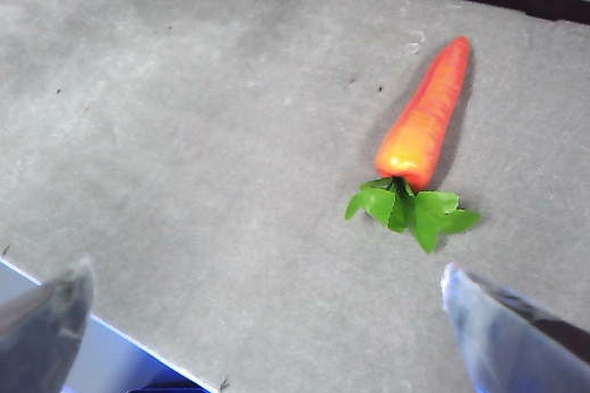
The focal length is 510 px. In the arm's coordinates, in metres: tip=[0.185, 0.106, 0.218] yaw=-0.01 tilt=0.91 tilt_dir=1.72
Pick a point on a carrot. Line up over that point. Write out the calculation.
Carrot: at (408, 153)
Going straight down, the gripper lands at: (336, 391)
Gap right in the picture ≈ 0.058 m
Gap up in the picture ≈ 0.140 m
Picture right, in the arm's axes = (cos(yaw), sin(yaw)) = (cos(-0.01), sin(-0.01)) = (1.000, -0.010)
Picture up, in the arm's axes = (-sin(yaw), cos(yaw)) = (0.010, 1.000)
Move = gap right × picture right + gap up × picture up = 0.058 × (1.000, -0.010) + 0.140 × (0.010, 1.000) = (0.059, 0.139) m
Goal = tip + move = (0.185, 0.106) + (0.059, 0.139) = (0.244, 0.245) m
Distance to move = √(0.059² + 0.139²) = 0.151 m
Lined up before the move (within 0.02 m)? 0.151 ≥ 0.02, so no
